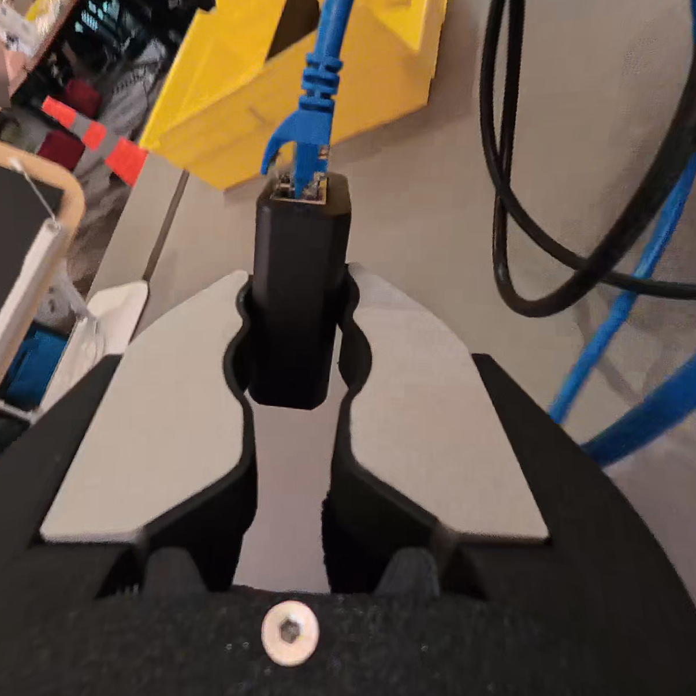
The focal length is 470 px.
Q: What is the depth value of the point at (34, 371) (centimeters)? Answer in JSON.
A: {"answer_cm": 188}
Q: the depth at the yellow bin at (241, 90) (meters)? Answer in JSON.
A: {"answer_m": 0.36}
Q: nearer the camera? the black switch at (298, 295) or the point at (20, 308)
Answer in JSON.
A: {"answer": "black switch at (298, 295)"}
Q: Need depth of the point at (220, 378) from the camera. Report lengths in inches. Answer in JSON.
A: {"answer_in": 3}
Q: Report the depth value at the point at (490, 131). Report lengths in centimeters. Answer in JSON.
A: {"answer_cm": 22}
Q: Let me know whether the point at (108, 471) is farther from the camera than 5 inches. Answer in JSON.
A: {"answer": false}
